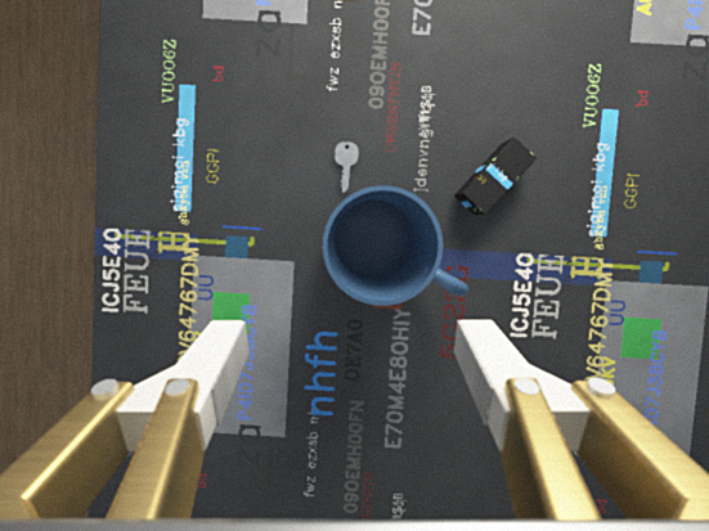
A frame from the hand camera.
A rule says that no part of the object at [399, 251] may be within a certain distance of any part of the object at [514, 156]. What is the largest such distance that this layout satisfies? 0.042 meters.
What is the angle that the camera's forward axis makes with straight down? 7 deg.
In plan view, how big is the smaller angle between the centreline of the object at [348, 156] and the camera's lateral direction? 85 deg.
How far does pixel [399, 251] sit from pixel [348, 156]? 0.095 meters.
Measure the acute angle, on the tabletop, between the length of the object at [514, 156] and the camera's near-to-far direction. 47 deg.
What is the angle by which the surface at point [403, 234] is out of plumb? 90 deg.
